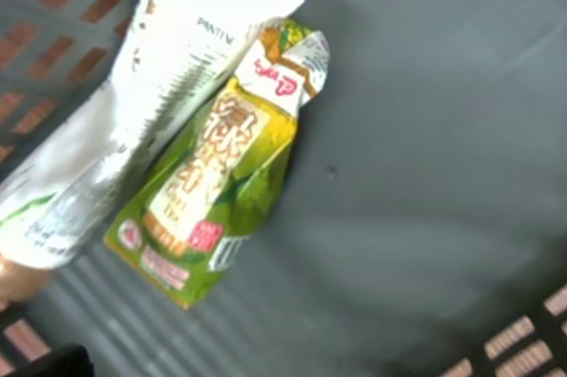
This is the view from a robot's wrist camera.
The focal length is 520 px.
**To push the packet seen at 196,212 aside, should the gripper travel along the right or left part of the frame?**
Left.

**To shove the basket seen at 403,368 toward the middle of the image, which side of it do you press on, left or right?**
Right.

